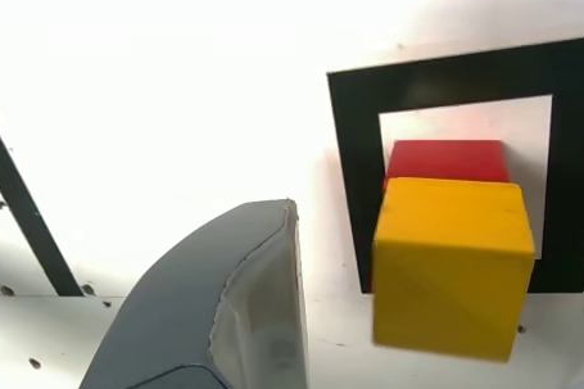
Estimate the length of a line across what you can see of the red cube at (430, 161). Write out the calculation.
Physical size ≈ 4.0 cm
Edge pixels: (389, 161), (506, 161)
Size in the image = 506 - 389 = 117 px
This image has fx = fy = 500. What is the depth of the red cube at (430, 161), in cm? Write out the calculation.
Distance from the camera = focal length · physical size / size in the image = 500 · 4.0 / 117 = 17.1 cm
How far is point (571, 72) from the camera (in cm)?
17.1
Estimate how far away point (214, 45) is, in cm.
19.7
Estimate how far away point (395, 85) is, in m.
0.188
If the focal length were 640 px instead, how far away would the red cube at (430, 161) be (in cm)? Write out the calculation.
Distance from the camera = focal length · physical size / size in the image = 640 · 4.0 / 117 = 21.9 cm
